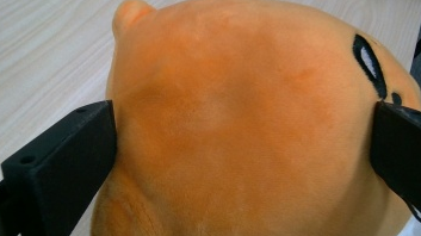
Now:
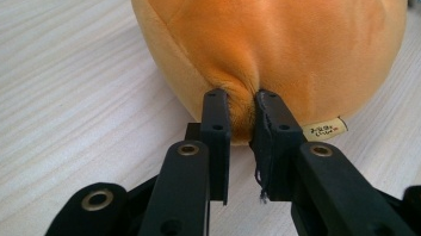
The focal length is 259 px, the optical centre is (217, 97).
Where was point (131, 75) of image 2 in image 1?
[43, 11]
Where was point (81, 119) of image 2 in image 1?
[2, 47]
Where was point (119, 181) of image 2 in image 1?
[43, 85]
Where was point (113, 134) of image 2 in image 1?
[33, 54]
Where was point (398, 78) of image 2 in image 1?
out of view
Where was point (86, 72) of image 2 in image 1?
out of view
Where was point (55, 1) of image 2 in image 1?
out of view
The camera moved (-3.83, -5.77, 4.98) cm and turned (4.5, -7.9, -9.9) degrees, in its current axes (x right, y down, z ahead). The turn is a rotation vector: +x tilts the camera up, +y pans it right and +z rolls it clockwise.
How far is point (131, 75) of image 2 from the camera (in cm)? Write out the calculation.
Same point in image 1: (43, 11)
Lens distortion: small
With the camera's turn undone = (43, 11) rotated by (-4.5, 7.9, 9.9) degrees = (108, 16)
Shift in y = 16 - 75 = -59 px
Pixels from centre = 16 - 97 = -81 px
Depth = (focal length * move down - pixels from centre * move ahead) / shift = (259 * (-5.77) - (-81) * 4.98) / (-59) = (-1494.43 - (-403.38)) / (-59) = -1091.05 / (-59) = 18.5 cm
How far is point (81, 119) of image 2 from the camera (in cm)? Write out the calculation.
Same point in image 1: (2, 47)
Lens distortion: small
With the camera's turn undone = (2, 47) rotated by (-4.5, 7.9, 9.9) degrees = (68, 42)
Shift in y = 42 - 119 = -77 px
Pixels from centre = 42 - 97 = -55 px
Depth = (focal length * move down - pixels from centre * move ahead) / shift = (259 * (-5.77) - (-55) * 4.98) / (-77) = (-1494.43 - (-273.9)) / (-77) = -1220.53 / (-77) = 15.9 cm
